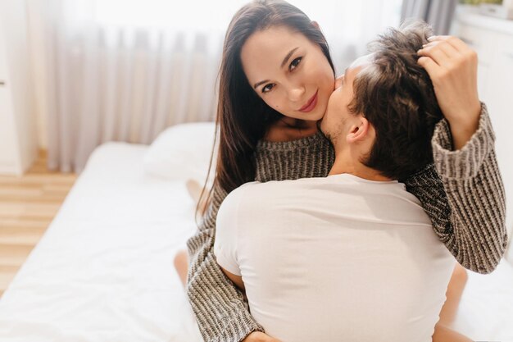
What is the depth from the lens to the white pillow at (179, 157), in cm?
243.4
